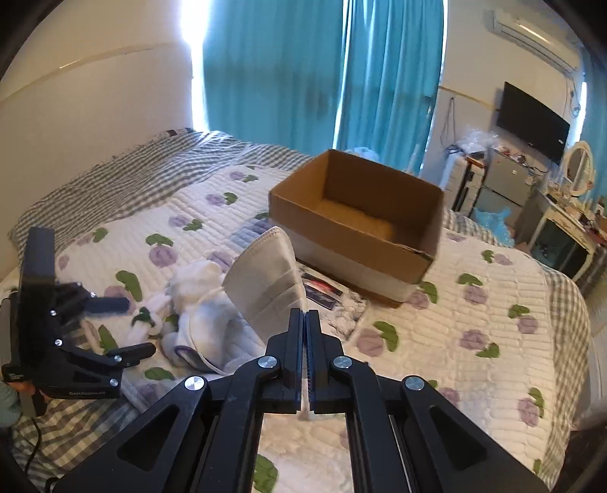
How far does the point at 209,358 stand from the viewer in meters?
0.199

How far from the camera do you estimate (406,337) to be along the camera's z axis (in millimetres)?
274

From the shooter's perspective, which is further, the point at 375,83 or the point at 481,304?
the point at 375,83

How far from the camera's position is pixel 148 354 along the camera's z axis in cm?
17.7

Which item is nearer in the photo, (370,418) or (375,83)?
(370,418)

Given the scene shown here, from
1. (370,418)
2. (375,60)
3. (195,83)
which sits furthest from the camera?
(375,60)

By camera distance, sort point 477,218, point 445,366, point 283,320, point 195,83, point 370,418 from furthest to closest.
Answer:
point 477,218
point 195,83
point 445,366
point 283,320
point 370,418

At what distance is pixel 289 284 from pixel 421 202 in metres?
0.328

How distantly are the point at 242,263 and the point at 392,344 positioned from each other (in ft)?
0.720

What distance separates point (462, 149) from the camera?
4.413 feet

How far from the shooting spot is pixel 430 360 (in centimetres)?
24.3

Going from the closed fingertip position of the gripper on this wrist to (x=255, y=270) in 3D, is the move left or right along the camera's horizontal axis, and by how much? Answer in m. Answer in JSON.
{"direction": "left", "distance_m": 0.031}

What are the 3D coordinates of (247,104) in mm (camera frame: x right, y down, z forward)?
(-330, -894, 1162)

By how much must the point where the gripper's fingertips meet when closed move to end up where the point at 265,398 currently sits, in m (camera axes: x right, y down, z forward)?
(-0.013, 0.011, -0.064)

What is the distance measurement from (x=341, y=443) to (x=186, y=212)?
1.448 ft

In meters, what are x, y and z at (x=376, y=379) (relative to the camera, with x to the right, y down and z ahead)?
(0.024, 0.041, 0.067)

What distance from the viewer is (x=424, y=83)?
4.757 feet

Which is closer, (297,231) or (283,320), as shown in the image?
(283,320)

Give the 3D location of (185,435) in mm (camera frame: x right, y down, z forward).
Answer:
(-31, 48, 42)

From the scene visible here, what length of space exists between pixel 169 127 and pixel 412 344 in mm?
1113

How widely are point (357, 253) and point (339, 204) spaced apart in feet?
0.681

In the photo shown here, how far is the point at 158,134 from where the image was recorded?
0.751 metres

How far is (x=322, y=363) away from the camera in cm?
7.9

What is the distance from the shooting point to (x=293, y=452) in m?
0.166

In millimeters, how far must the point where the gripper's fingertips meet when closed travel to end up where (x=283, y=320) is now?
20

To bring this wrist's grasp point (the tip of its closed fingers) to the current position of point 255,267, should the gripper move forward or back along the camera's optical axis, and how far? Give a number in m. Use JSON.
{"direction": "forward", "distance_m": 0.020}

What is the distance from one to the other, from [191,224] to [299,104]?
158.0 centimetres
